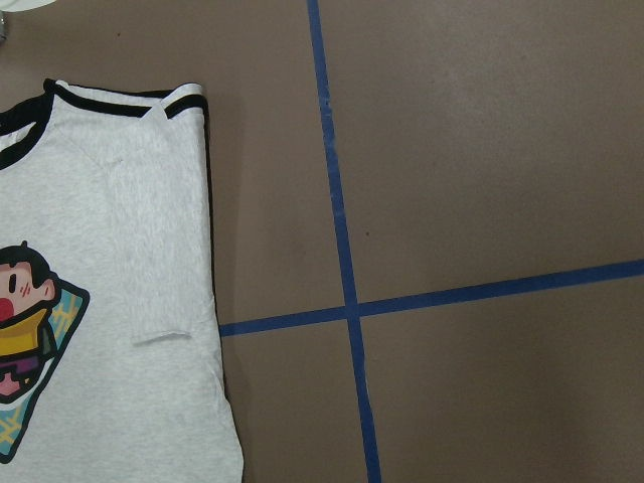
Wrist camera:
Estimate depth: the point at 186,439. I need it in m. 0.384 m
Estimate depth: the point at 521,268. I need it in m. 0.322 m
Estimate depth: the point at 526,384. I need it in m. 0.310 m
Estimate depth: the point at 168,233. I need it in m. 0.425 m
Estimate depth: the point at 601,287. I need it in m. 0.305 m
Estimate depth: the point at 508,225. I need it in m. 0.330 m
